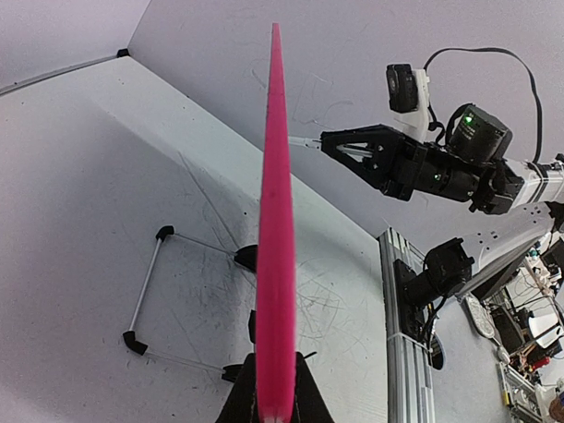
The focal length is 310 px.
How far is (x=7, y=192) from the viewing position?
242mm

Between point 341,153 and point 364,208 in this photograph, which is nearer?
point 341,153

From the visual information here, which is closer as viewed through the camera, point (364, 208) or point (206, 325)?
point (206, 325)

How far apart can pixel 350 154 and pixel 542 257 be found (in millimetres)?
2878

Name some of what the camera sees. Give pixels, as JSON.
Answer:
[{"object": "thin wire stand", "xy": [142, 292]}]

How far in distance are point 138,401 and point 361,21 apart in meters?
0.653

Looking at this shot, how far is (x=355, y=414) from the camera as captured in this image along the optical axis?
341 mm

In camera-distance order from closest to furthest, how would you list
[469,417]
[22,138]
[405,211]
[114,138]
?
1. [22,138]
2. [114,138]
3. [469,417]
4. [405,211]

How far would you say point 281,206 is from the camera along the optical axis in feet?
0.211

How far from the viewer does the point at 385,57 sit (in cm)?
53.1

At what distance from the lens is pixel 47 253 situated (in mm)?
242

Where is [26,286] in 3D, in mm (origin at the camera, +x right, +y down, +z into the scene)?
(-226, 69, 209)

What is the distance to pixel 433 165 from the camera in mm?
331

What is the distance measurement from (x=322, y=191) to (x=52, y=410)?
2.020ft

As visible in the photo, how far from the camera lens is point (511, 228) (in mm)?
469

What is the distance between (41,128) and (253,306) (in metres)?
0.359

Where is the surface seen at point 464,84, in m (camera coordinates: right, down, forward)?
(0.368, -0.252, 0.522)

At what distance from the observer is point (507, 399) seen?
599 mm
